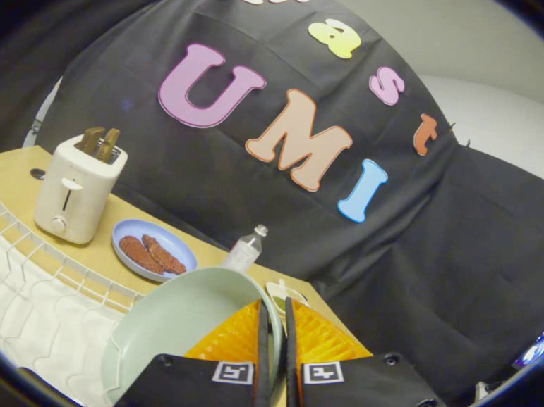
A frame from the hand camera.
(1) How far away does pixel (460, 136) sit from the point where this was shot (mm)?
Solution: Depth: 1341 mm.
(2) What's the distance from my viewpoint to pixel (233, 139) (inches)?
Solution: It's about 30.3 in away.
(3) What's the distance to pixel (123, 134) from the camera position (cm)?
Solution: 63.6 cm.
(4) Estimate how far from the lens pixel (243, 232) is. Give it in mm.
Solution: Roughly 876 mm from the viewpoint.
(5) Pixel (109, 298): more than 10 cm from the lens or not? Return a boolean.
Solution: true
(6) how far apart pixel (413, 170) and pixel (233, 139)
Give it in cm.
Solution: Roughly 98.6 cm.
